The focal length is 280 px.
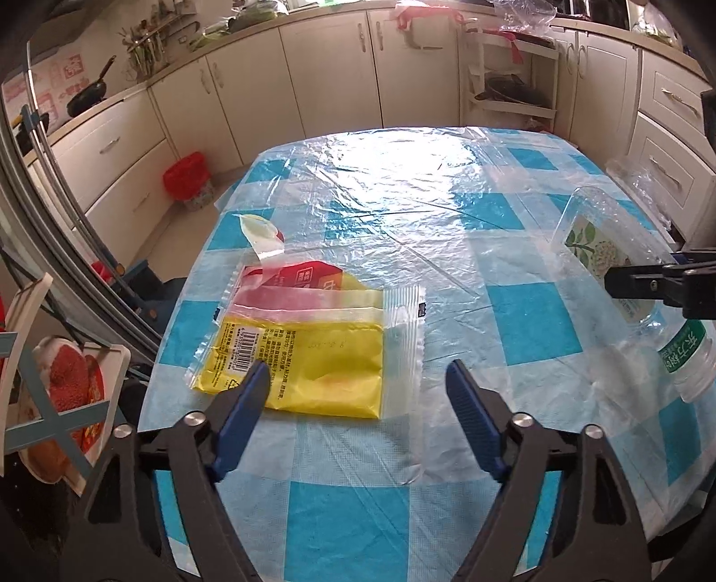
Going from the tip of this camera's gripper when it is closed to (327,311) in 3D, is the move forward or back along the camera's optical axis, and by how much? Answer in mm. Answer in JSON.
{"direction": "forward", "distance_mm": 30}

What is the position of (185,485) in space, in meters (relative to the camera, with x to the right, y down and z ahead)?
(-0.040, 0.046, 0.043)

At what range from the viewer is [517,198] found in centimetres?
21.6

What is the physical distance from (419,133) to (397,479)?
1.258 feet

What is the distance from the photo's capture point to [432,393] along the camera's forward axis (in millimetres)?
127

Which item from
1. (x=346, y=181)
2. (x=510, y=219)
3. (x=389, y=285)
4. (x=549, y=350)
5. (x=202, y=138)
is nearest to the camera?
(x=549, y=350)

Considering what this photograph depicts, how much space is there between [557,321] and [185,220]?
1.455m

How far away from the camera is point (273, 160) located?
32.6cm

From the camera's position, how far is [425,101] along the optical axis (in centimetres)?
98.3

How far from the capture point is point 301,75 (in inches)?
35.65

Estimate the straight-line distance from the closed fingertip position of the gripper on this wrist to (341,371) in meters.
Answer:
0.013

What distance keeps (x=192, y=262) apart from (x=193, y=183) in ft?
1.498

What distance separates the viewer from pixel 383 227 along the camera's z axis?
212mm

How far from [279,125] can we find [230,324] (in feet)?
4.161

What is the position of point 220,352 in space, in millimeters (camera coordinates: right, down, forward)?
(-81, 37, 148)

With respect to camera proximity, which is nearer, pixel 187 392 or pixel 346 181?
pixel 187 392

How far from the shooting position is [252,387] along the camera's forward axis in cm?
9.1

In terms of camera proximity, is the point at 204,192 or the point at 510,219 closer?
the point at 510,219

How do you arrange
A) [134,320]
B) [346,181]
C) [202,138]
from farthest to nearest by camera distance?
[202,138] > [134,320] > [346,181]

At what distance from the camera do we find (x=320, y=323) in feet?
0.512

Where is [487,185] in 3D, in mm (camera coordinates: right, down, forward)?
(129, -104, 234)

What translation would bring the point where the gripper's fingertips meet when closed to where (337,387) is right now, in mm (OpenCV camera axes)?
(-9, 14, 3)

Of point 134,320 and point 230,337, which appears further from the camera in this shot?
point 134,320

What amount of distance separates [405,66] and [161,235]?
1364mm

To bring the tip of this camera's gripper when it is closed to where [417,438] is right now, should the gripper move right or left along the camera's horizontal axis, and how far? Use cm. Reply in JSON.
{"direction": "right", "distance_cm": 2.9}

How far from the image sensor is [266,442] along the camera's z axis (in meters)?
0.119

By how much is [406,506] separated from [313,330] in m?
0.106
